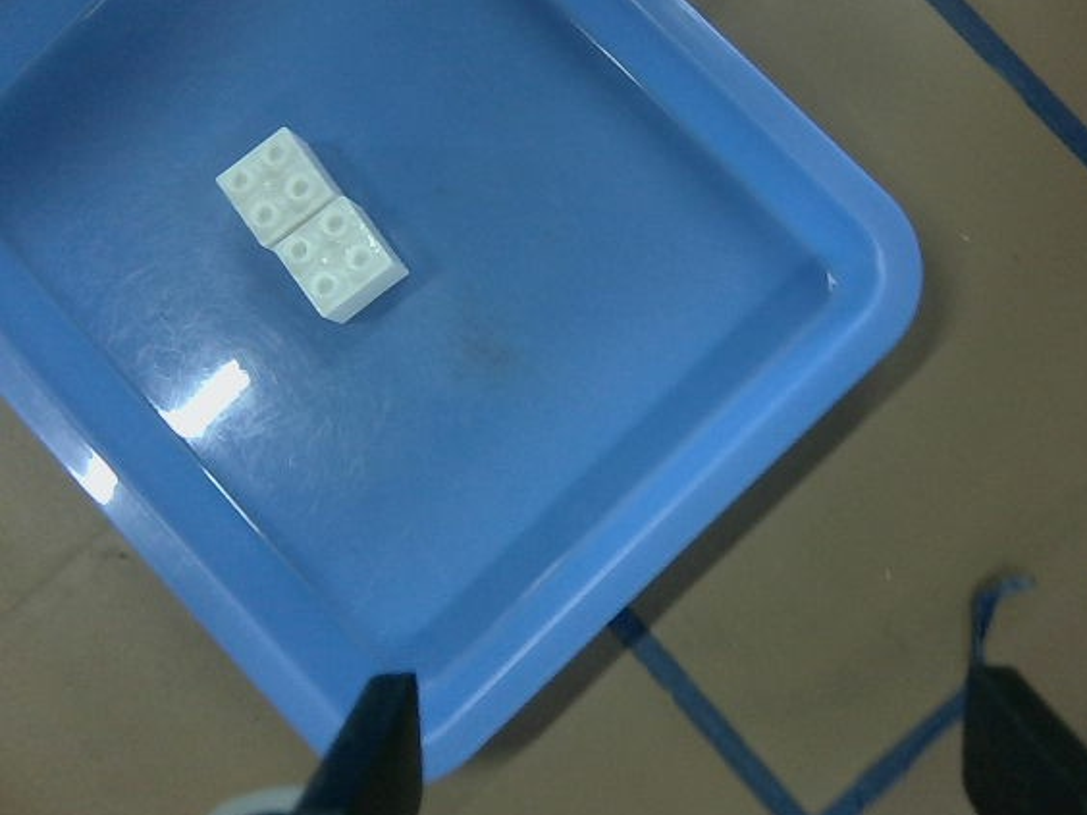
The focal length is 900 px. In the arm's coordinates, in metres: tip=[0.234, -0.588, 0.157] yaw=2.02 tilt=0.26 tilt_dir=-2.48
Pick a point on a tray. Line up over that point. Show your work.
Tray: at (430, 486)
Spot straight below the gripper: (684, 591)
Error right in the image ≈ -0.091 m
Error up in the image ≈ 0.038 m
Image right, in the arm's axes = (cos(yaw), sin(yaw)) = (cos(2.02), sin(2.02)) = (-0.434, 0.901)
Image up, in the arm's axes = (-sin(yaw), cos(yaw)) = (-0.901, -0.434)
Move = error right × image right + error up × image up = -0.091 × (-0.434, 0.901) + 0.038 × (-0.901, -0.434) = (0.005, -0.098) m
New position = tip + move = (0.234, -0.588) + (0.005, -0.098) = (0.239, -0.686) m
Distance to move = √(0.005² + (-0.098)²) = 0.098 m
Already lined up (within 0.02 m)? 0.098 ≥ 0.02, so no
